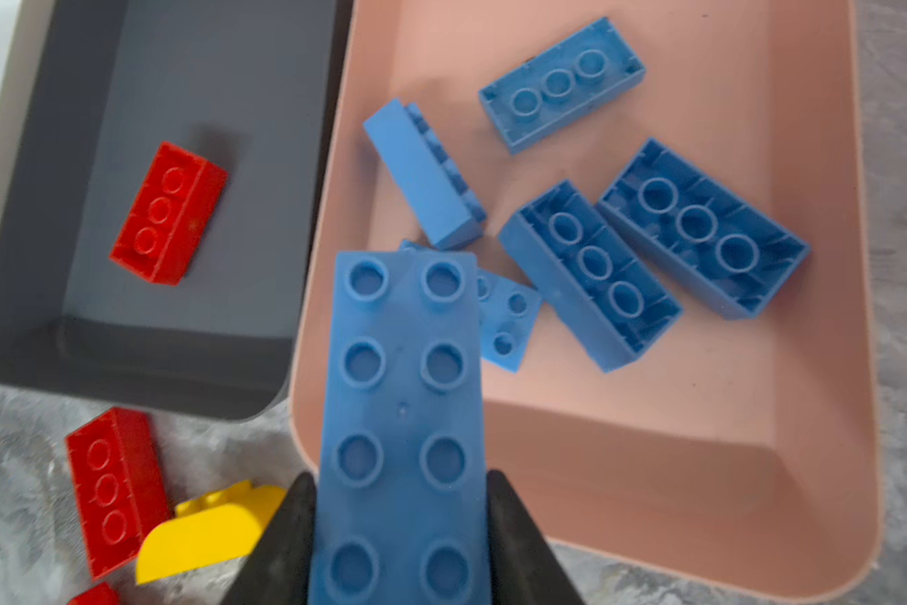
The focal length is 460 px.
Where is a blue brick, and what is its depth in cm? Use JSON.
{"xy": [399, 560], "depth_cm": 8.0}
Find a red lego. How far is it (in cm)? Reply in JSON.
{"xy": [181, 188], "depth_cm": 23.5}
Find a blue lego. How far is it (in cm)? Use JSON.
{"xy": [712, 242], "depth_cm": 16.9}
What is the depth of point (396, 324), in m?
0.09
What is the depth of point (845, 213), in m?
0.15
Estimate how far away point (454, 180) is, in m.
0.19
